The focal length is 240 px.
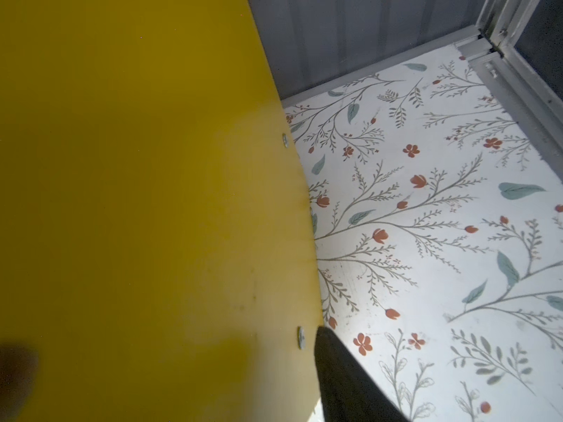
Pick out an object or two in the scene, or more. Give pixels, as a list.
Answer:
- yellow side panel (108,182)

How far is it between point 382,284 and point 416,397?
0.294ft

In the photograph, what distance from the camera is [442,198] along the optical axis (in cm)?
28.0

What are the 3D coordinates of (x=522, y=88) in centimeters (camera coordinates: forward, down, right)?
(31.5, -13.5, 28.1)

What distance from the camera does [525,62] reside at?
1.113 ft

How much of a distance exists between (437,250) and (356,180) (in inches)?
4.28

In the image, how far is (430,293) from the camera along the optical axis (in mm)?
251

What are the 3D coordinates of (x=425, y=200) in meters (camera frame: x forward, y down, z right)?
(0.283, -0.012, 0.157)

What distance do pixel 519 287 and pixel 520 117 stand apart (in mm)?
179

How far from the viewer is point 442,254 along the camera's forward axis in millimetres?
261

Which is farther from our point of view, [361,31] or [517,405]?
[361,31]

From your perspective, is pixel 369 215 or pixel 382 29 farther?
pixel 382 29

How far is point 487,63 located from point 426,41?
0.280 feet

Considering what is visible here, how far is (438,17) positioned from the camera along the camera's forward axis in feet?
1.141

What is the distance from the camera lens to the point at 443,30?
0.365m

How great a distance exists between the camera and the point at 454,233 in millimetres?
265

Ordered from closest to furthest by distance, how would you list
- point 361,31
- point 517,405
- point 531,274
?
1. point 517,405
2. point 531,274
3. point 361,31

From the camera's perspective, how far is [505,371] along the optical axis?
0.219 m
